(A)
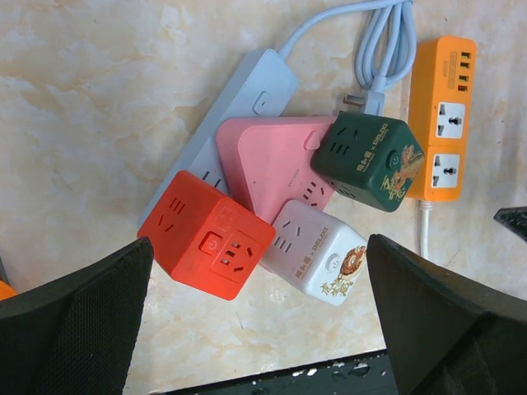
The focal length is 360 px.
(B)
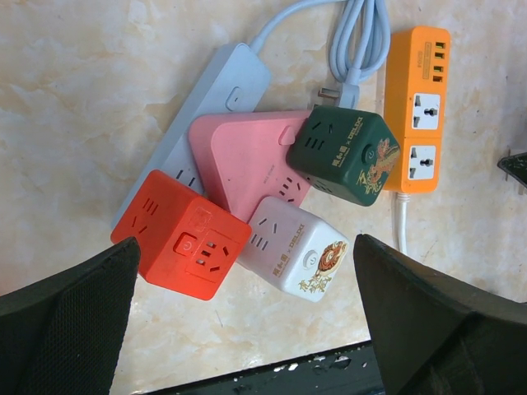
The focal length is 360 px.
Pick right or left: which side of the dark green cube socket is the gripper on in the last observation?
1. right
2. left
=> 2
